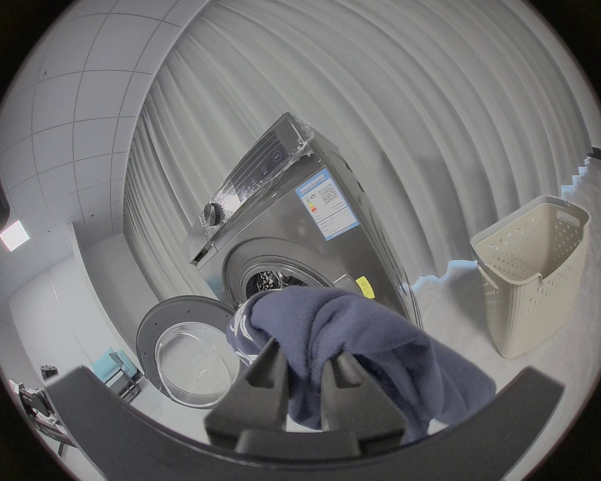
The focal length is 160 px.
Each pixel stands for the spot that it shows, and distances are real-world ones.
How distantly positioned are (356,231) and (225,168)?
100.9 centimetres

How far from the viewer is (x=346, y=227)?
275mm

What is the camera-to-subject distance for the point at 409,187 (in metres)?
0.644

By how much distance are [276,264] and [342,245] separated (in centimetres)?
16.6

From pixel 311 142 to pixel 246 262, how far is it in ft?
1.106

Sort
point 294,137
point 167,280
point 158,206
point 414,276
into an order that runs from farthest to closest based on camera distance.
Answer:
point 167,280 → point 158,206 → point 414,276 → point 294,137

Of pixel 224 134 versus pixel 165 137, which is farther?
pixel 165 137

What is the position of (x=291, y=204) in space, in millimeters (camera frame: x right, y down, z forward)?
(-18, -67, 298)

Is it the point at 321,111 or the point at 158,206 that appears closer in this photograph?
the point at 321,111

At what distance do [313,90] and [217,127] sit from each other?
0.664 metres

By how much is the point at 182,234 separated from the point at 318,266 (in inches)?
62.36

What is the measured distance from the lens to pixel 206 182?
3.416 ft

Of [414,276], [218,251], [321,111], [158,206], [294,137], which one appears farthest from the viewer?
[158,206]

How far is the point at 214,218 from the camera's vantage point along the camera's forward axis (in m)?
0.376

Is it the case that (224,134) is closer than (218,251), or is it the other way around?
(218,251)

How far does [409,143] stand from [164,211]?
2135 mm

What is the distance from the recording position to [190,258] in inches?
20.56

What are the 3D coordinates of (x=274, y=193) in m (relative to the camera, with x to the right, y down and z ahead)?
(-0.050, -0.089, 0.302)

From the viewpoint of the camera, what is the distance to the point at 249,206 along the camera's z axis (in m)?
0.335

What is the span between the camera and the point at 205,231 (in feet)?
1.408

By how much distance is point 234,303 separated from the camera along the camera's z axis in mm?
539

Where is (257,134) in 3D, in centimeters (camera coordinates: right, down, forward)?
(-25.1, -60.9, 81.8)

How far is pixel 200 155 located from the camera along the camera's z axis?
98.4cm
